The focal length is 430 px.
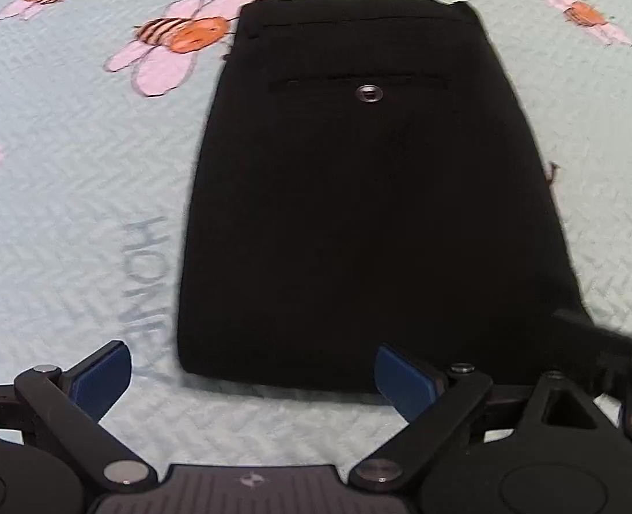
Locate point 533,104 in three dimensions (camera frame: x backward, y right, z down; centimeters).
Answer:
(-36.9, 22.0, -14.6)

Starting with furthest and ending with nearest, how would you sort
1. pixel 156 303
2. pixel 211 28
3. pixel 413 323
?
pixel 211 28, pixel 156 303, pixel 413 323

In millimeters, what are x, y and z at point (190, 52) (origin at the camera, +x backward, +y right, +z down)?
(-387, -121, -207)

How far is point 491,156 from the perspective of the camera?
0.255 meters

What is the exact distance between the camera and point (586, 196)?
0.326 meters

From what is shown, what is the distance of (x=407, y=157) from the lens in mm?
257

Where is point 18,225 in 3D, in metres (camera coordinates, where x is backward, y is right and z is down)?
(-0.308, -0.255, -0.026)

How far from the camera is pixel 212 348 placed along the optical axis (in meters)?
0.230

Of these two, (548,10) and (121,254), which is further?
(548,10)

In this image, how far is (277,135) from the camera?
0.268m

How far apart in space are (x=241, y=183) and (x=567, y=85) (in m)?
0.378

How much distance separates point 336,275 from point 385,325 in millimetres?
38

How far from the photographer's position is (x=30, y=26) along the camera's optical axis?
42.2 centimetres

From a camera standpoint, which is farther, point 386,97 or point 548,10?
point 548,10

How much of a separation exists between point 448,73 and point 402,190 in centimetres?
10.4

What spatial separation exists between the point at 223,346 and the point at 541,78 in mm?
411

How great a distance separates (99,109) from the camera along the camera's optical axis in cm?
35.9

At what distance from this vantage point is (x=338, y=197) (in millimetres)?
251

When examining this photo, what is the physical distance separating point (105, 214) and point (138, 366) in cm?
12.8

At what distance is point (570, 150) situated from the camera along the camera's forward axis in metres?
0.347

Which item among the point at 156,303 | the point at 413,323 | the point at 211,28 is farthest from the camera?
the point at 211,28

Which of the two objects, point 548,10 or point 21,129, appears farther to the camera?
point 548,10

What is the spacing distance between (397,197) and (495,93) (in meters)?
0.115
